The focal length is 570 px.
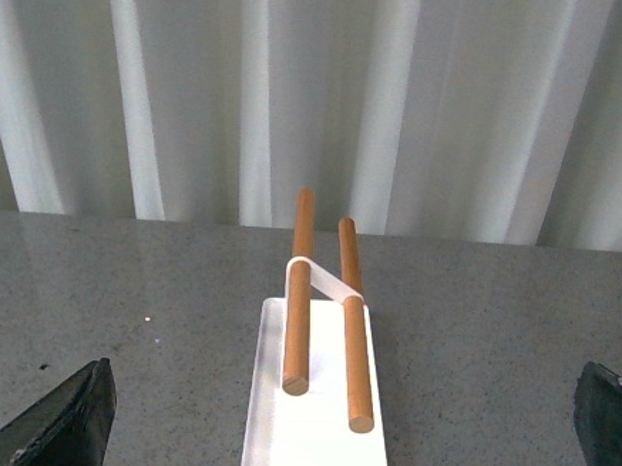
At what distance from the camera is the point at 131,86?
0.640 m

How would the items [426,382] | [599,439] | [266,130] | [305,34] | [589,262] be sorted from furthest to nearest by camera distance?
[589,262]
[266,130]
[305,34]
[426,382]
[599,439]

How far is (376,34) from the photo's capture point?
2.050 feet

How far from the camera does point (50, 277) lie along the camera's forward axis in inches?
24.05

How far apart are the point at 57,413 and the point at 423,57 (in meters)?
0.602

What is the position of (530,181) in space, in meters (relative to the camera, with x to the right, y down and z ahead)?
(0.264, -0.061, 0.700)

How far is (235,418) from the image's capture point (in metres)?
0.450

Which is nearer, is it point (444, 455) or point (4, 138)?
point (444, 455)

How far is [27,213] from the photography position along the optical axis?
0.739 metres

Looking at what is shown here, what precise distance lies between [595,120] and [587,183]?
0.272 ft

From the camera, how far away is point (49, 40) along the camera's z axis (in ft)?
2.102

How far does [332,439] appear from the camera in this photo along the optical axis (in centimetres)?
43.5

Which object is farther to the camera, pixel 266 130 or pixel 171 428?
pixel 266 130

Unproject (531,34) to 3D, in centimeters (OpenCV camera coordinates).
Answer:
(23.4, -21.0, 62.4)

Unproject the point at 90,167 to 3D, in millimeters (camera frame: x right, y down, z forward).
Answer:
(-291, -86, 740)

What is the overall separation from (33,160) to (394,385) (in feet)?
1.694

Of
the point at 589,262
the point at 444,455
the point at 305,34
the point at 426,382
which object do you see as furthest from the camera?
the point at 589,262

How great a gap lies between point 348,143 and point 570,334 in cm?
32.7

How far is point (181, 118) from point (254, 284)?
21.7 cm

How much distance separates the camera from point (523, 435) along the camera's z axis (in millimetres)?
459

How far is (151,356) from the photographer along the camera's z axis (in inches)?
20.01

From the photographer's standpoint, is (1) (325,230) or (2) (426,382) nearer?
(2) (426,382)

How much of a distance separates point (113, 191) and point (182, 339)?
12.41 inches
